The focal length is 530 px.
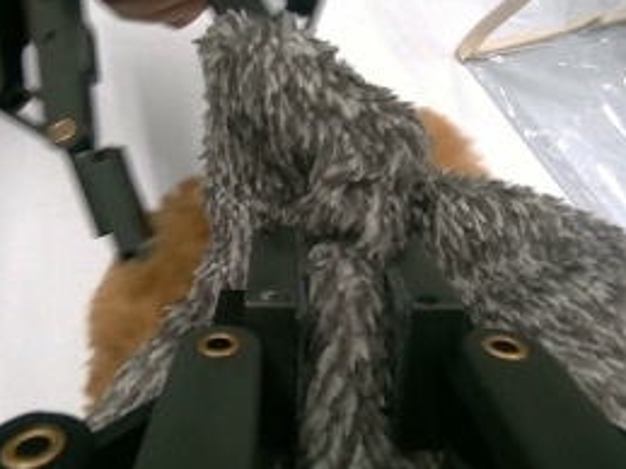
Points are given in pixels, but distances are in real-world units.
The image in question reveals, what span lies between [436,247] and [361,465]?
45 millimetres

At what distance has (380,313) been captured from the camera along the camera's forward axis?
3.27 inches

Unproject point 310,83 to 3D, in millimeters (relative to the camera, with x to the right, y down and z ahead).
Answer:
(-1, -27, 95)

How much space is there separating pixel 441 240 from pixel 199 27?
0.965 ft

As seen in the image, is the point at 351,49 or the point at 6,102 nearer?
the point at 6,102

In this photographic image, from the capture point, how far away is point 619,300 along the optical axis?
0.098 m

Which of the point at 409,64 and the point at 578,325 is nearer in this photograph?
the point at 578,325

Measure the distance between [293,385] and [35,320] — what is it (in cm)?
19.7

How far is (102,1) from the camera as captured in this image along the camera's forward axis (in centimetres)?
16.9

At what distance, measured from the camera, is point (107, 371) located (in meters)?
0.215

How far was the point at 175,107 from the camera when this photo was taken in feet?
0.998

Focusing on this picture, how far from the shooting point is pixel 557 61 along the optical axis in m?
0.357

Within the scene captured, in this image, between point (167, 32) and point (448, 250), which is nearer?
point (448, 250)

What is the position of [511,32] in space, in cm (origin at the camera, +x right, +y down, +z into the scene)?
(13.6, -13.9, 36.6)

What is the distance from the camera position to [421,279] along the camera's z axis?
0.081m

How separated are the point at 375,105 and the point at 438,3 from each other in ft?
1.086

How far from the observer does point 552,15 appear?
0.382 metres
